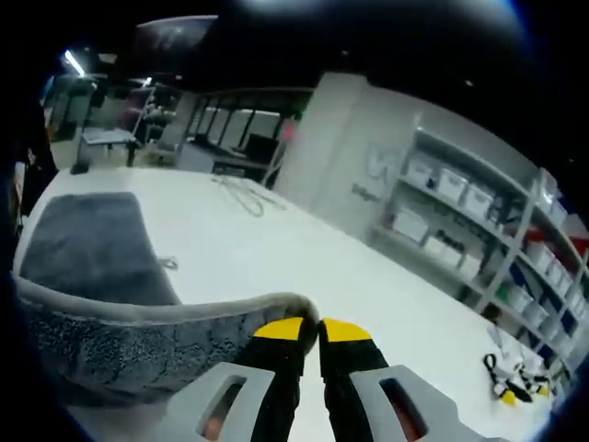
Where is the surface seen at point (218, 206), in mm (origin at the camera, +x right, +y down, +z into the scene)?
(-295, -77, 610)

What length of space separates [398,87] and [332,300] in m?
2.987

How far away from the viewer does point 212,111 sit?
15.469 feet

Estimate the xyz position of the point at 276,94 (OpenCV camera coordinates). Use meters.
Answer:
(-0.677, -3.065, 3.635)

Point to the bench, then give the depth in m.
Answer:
(276,262), 0.444 m

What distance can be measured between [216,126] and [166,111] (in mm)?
1750

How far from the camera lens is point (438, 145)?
1.572 m

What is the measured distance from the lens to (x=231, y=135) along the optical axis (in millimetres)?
4420

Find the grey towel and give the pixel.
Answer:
[138,345]

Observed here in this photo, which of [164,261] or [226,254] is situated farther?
[226,254]

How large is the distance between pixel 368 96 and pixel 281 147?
1546 mm

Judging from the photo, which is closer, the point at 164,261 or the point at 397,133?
the point at 164,261

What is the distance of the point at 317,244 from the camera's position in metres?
0.654

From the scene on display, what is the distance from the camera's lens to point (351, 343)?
0.076 meters

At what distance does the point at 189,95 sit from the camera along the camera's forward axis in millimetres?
4074

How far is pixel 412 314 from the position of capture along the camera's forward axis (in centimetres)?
43.8

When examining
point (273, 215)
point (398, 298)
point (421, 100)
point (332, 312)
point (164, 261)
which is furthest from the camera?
point (421, 100)

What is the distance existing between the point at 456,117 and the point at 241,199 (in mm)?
2809

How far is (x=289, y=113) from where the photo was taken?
3.534m
